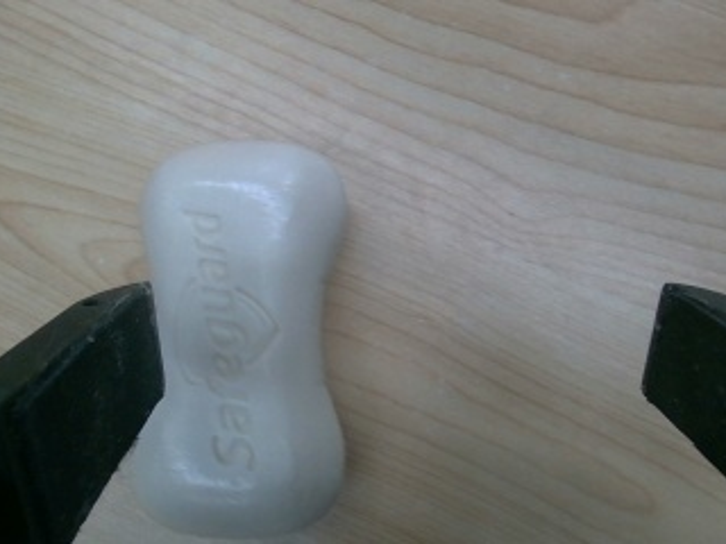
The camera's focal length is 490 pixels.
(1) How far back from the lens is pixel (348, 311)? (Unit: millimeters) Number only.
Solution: 135
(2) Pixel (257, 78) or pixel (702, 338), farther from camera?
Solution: pixel (257, 78)
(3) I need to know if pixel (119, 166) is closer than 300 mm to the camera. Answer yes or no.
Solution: yes
